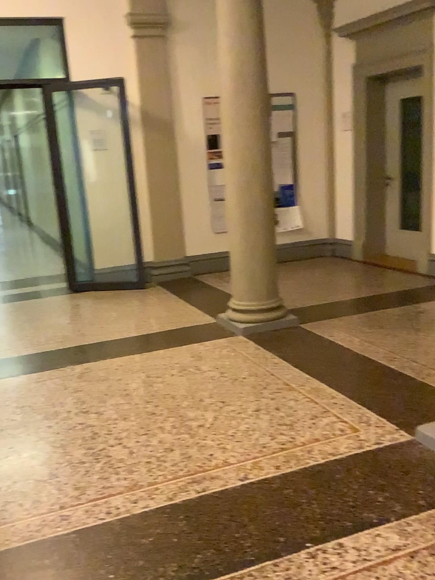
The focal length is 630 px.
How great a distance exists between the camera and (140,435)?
3391 mm

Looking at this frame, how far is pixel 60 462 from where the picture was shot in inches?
124

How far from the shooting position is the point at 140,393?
13.1 feet

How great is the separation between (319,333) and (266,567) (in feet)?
9.41

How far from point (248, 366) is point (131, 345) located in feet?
3.50

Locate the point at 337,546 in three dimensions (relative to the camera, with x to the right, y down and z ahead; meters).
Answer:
(0.45, 0.95, 2.34)

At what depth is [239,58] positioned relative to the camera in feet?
16.1

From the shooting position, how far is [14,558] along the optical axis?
7.86 ft

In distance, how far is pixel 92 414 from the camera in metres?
3.71

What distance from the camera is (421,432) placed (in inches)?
122

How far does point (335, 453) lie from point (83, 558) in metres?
1.28

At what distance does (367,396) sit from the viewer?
145 inches

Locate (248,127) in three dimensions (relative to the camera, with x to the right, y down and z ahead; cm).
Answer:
(24, -126, 497)

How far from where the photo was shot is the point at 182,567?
2277 millimetres

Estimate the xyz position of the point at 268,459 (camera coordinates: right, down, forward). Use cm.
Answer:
(25, 82, 303)
